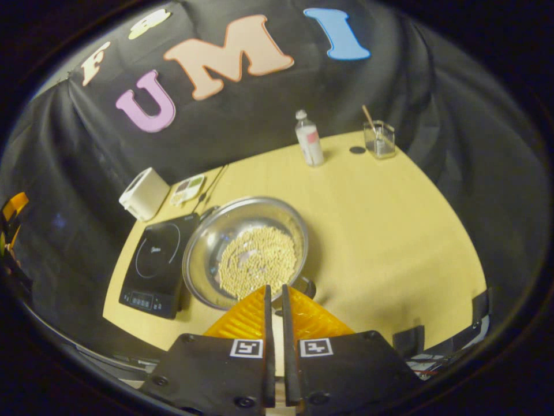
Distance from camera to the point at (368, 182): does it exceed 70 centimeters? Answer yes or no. No.
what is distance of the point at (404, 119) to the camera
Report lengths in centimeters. 54.3 centimeters.
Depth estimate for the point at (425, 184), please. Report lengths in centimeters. 34.8 centimeters.
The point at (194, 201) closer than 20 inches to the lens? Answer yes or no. No.
